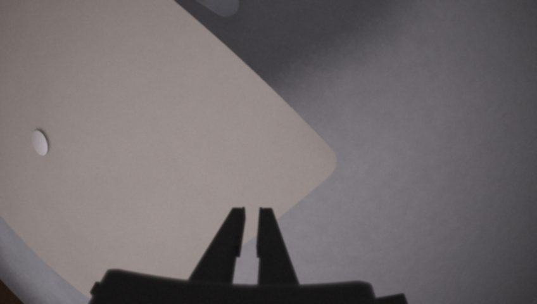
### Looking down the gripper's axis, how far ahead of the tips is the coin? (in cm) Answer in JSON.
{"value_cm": 5.5}

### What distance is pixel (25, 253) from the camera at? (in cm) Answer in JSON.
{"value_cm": 23.4}

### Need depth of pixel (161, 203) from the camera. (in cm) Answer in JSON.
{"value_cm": 18.2}

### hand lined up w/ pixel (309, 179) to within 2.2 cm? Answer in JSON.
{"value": false}

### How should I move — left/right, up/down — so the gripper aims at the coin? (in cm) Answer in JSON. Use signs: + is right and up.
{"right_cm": -19.4, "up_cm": 1.3}

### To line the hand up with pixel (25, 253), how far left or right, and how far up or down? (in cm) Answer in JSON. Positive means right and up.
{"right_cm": -34.9, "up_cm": -15.8}

